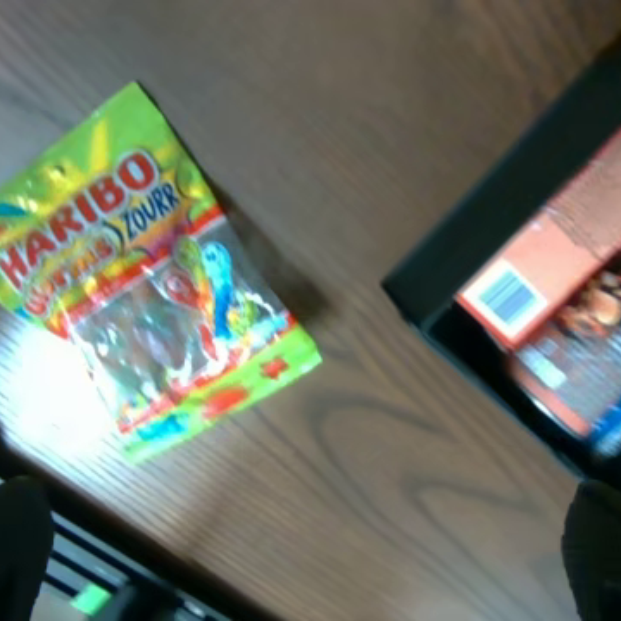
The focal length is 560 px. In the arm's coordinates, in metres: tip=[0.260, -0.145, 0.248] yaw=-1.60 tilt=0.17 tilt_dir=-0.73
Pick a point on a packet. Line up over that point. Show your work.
Packet: pixel (97, 244)
Spot straight below the gripper: (256, 228)
Error right in the picture ≈ -0.089 m
Error up in the picture ≈ -0.004 m
Picture right, in the arm's axes = (cos(yaw), sin(yaw)) = (cos(-1.60), sin(-1.60)) = (-0.029, -1.000)
Picture up, in the arm's axes = (-sin(yaw), cos(yaw)) = (1.000, -0.029)
Move = error right * picture right + error up * picture up = -0.089 * (-0.029, -1.000) + (-0.004) * (1.000, -0.029) = (-0.001, 0.089) m
Goal = tip + move = (0.260, -0.145) + (-0.001, 0.089) = (0.259, -0.056) m
Distance to move = sqrt((-0.001)^2 + 0.089^2) = 0.089 m
Lined up to begin with (within 0.02 m)? 0.089 >= 0.02, so no
